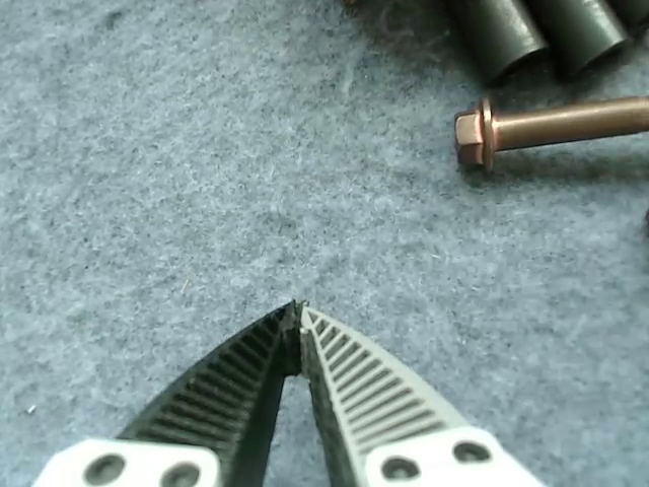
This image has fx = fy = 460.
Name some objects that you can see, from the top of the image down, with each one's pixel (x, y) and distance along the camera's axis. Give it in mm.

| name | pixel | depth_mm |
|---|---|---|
| black metal tube | [579, 32] | 121 |
| black metal tube | [499, 35] | 125 |
| copper flange bolt | [481, 133] | 123 |

